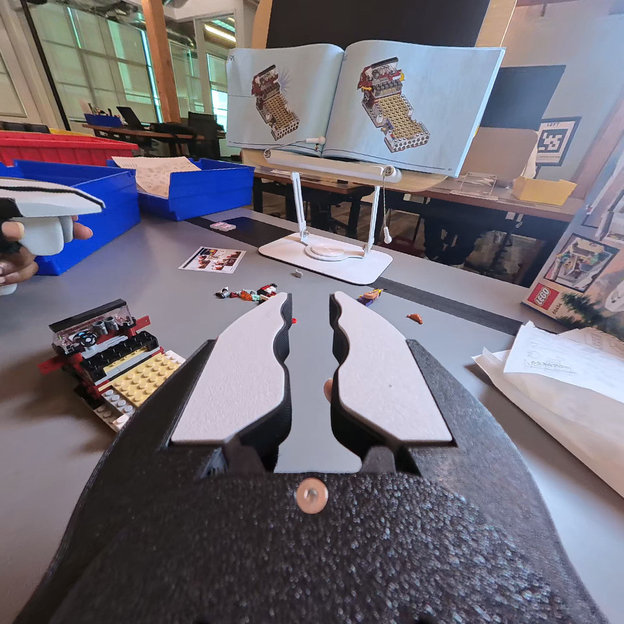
Prompt: Roughly how much farther back than the surface at (318, 397) is the blue bins at (189, 189), in mm?
Response: 357 mm

Prompt: Roughly how much farther back than the minifigure at (370, 295) is the surface at (237, 175), in mm?
Response: 343 mm

Prompt: Roughly how much farther back than the surface at (567, 411) is the surface at (283, 228), in mm?
Response: 423 mm

Prompt: Roughly how much farther back than the surface at (469, 436) is the surface at (549, 0), in mm?
Response: 2928 mm

Prompt: Find the depth of the surface at (1, 378). Use mm.
Response: 215 mm

Prompt: What's the straight distance from the surface at (283, 228) over to the blue bins at (189, 189), in mm?
Response: 222 mm

Prompt: Measure the surface at (318, 397) to the minifigure at (370, 295), straight line. Use mm.
Response: 171 mm

